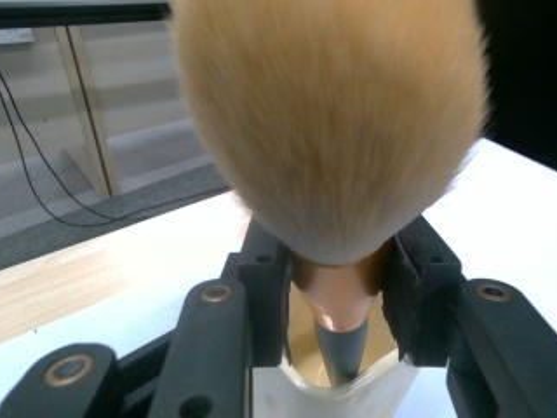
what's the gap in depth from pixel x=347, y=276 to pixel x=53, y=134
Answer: Just about 111.4 cm.
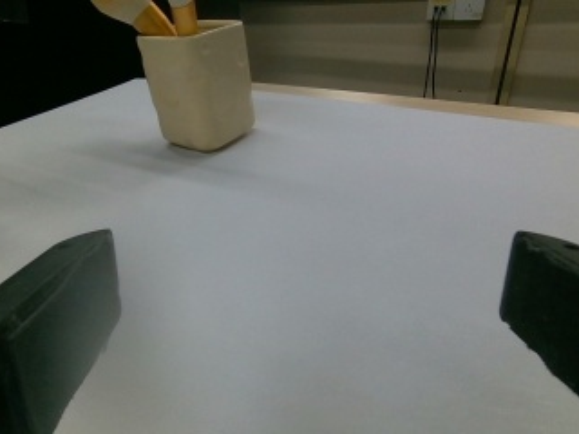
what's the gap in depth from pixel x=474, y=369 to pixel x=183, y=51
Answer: Just about 15.3 cm.
